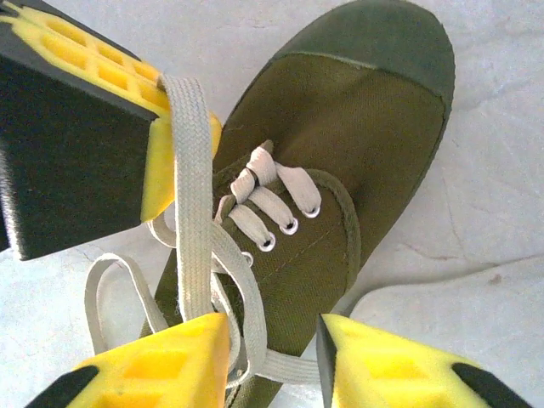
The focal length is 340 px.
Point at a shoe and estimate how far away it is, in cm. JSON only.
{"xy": [348, 106], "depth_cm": 15.3}
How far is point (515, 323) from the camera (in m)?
0.164
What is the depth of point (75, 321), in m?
0.232
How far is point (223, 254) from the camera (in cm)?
11.8
